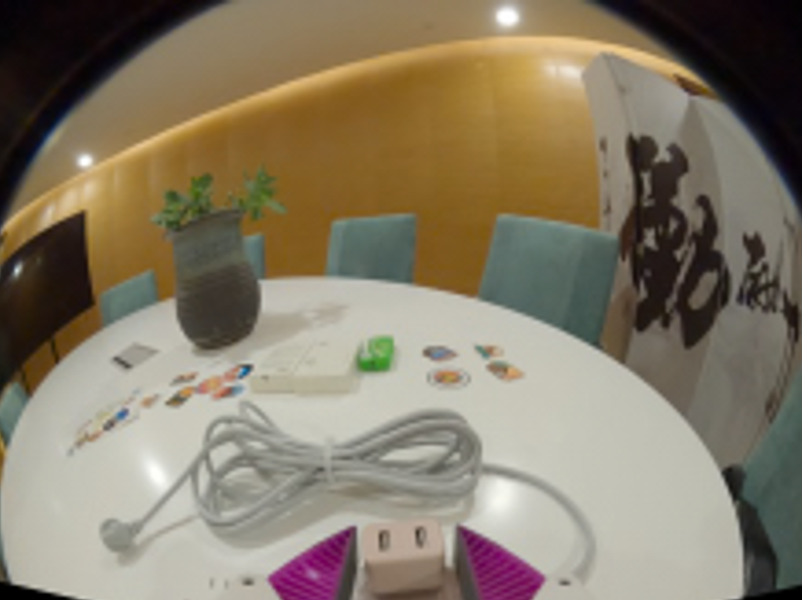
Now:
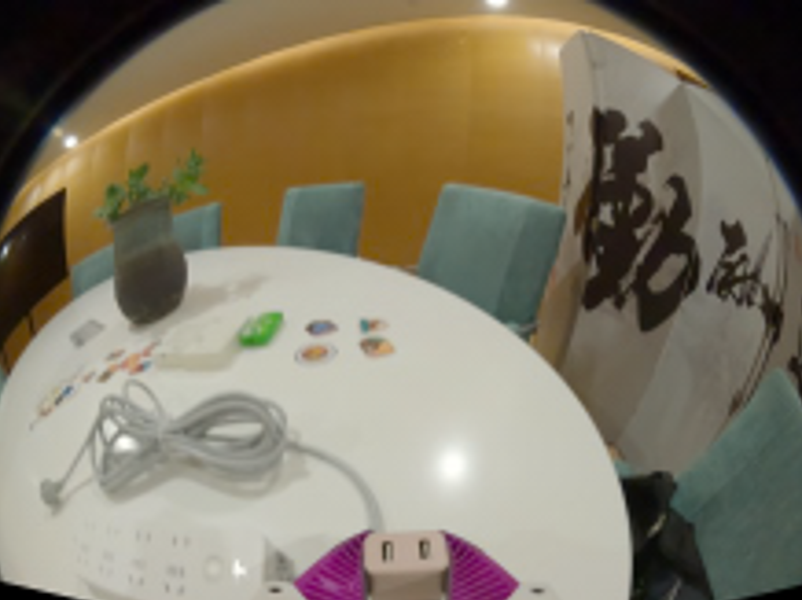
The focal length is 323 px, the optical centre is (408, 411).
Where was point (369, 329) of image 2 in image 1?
[488, 355]
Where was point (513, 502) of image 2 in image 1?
[666, 495]
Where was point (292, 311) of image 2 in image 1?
[400, 336]
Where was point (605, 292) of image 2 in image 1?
[653, 313]
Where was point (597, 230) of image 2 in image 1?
[644, 254]
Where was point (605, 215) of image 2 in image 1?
[649, 240]
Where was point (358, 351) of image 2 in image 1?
[490, 375]
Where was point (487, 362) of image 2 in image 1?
[603, 382]
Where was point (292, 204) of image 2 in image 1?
[340, 235]
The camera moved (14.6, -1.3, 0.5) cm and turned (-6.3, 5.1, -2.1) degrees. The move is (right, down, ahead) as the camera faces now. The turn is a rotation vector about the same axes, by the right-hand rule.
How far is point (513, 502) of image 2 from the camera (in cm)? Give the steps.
Match in image 1: (666, 495)
Lens distortion: too large to triangulate
Depth by eye ≈ 26.3 cm
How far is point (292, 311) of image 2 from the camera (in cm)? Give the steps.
Match in image 1: (400, 336)
Lens distortion: too large to triangulate
Depth by eye ≈ 53.5 cm
